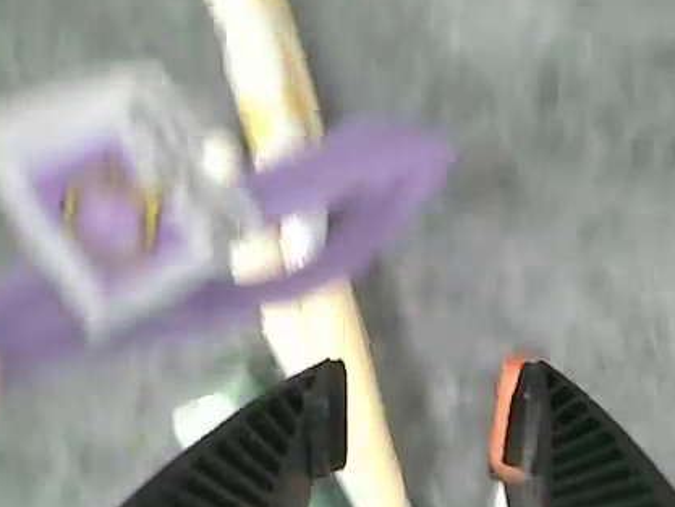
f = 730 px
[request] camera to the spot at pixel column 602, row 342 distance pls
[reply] around 0.162 meters
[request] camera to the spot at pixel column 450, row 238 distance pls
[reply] around 0.158 meters
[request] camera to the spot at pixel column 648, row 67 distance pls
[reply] around 0.142 meters
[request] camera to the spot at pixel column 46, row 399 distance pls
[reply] around 0.182 meters
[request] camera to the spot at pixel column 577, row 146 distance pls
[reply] around 0.148 meters
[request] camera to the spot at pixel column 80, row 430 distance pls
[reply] around 0.184 meters
